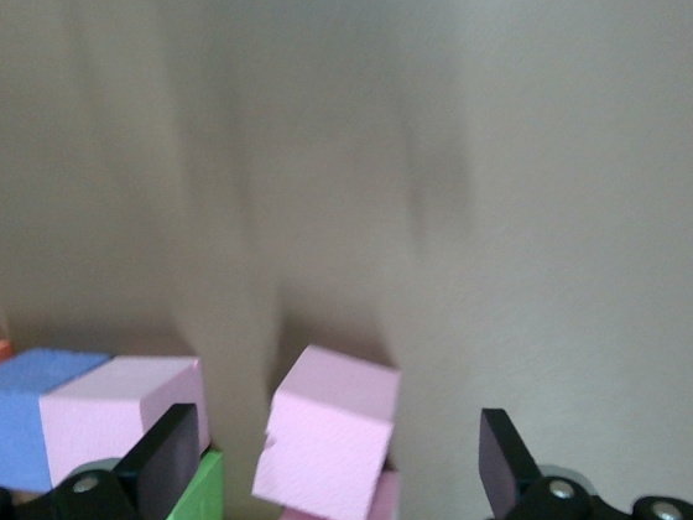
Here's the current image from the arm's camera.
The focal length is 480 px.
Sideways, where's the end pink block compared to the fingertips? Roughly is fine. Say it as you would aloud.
left: ten millimetres

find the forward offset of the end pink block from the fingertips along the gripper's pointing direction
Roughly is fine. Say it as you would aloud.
sixty-two millimetres

